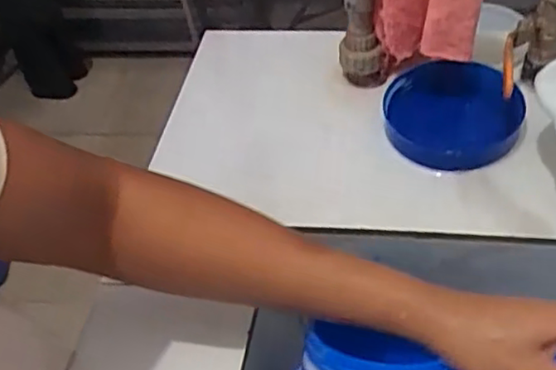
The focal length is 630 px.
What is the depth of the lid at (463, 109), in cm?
57.4
